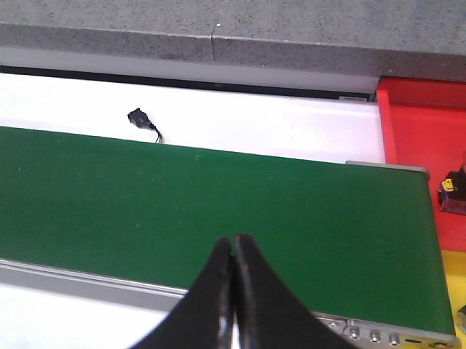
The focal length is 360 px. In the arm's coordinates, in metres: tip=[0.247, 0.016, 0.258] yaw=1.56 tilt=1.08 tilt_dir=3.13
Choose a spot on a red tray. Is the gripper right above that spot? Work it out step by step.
Red tray: at (422, 123)
Spot straight below the gripper: below the picture
Offset right in the picture ≈ 0.246 m
Offset up in the picture ≈ 0.303 m
Picture right, in the arm's axes = (cos(yaw), sin(yaw)) = (cos(1.56), sin(1.56)) = (0.011, 1.000)
Picture up, in the arm's axes = (-sin(yaw), cos(yaw)) = (-1.000, 0.011)
Move = offset right * picture right + offset up * picture up = 0.246 * (0.011, 1.000) + 0.303 * (-1.000, 0.011) = (-0.300, 0.249) m
New position = tip + move = (0.247, 0.016) + (-0.300, 0.249) = (-0.053, 0.265) m
Length of the move = sqrt((-0.300)^2 + 0.249^2) = 0.390 m
Lined up (within 0.02 m)? 0.390 >= 0.02, so no
